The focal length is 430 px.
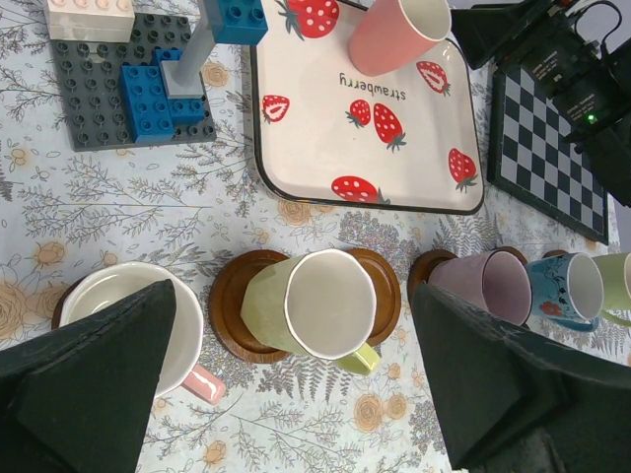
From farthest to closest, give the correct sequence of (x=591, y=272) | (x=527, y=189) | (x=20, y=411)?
(x=527, y=189)
(x=591, y=272)
(x=20, y=411)

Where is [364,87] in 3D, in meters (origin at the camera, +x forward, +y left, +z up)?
(0.541, -0.061, 0.189)

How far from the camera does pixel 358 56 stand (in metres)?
0.52

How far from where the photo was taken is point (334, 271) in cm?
35.5

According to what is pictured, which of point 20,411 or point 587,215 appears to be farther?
point 587,215

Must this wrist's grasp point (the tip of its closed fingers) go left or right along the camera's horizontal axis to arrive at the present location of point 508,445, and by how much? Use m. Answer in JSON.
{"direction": "right", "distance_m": 0.047}

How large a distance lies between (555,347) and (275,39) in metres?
0.47

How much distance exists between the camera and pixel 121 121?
0.36 m

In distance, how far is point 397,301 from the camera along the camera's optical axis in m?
0.50

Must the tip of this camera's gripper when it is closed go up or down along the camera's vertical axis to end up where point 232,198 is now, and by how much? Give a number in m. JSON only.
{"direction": "up", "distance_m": 0.058}

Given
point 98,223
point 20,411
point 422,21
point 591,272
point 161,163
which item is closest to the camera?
point 20,411

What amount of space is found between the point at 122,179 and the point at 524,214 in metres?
0.59

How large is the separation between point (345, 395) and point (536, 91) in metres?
0.60

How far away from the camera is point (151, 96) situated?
0.36m

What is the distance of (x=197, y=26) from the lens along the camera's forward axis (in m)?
0.31

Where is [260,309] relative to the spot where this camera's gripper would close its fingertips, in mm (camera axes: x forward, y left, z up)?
(183, 36, -38)

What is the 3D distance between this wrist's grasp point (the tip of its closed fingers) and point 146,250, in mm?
263

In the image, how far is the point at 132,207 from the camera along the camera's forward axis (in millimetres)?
370

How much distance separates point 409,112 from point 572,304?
1.022 feet

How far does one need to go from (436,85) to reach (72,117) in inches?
18.85

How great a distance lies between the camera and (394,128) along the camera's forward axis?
0.56 m

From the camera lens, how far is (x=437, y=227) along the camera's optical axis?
1.876 ft

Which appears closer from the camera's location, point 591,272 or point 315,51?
point 315,51

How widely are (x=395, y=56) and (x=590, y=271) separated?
36.3 centimetres

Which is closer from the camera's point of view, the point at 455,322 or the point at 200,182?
the point at 455,322

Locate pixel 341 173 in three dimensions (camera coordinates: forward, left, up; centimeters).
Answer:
(49.8, -3.0, 7.3)

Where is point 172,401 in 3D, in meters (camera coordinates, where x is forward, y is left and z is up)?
(0.359, 0.124, -0.143)
